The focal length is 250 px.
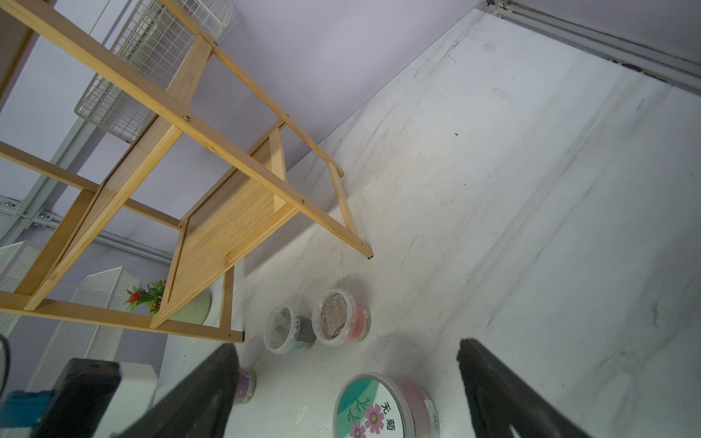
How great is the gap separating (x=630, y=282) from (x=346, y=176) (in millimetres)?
441

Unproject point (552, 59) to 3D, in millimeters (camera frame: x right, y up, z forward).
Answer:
(322, 224, 382)

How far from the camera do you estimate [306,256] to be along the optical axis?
52.1cm

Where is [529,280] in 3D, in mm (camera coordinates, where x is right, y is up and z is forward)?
(211, -71, 283)

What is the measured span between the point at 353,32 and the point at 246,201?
42.8cm

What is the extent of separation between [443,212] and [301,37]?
1.509ft

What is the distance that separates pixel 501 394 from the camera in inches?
2.78

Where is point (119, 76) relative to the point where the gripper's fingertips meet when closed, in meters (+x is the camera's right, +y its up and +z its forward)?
(-0.160, 0.140, 0.077)

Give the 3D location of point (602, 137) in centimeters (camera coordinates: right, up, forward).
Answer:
(31.4, 8.7, 30.1)

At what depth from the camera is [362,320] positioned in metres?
0.351

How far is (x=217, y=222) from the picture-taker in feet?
1.425

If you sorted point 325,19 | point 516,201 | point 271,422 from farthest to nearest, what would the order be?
point 325,19 → point 271,422 → point 516,201

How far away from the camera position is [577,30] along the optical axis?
0.388m

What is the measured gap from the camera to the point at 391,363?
1.087ft

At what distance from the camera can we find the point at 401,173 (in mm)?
464

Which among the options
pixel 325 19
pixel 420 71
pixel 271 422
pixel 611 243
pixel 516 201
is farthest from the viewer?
pixel 420 71

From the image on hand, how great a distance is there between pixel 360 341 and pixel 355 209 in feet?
0.737

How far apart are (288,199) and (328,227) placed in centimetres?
7.8

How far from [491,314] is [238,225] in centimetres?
36.3

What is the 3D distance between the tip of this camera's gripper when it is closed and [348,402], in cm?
20.9

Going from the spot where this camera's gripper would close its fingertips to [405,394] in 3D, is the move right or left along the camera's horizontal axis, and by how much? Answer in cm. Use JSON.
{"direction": "right", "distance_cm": 5.9}

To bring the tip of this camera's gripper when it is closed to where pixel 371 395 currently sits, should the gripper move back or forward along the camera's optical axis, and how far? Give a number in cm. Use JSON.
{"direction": "forward", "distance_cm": 15.1}

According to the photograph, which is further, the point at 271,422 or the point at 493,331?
the point at 271,422

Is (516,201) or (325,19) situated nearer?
(516,201)

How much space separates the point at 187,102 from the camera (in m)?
0.222

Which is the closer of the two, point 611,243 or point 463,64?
point 611,243

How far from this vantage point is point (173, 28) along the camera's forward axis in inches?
17.36
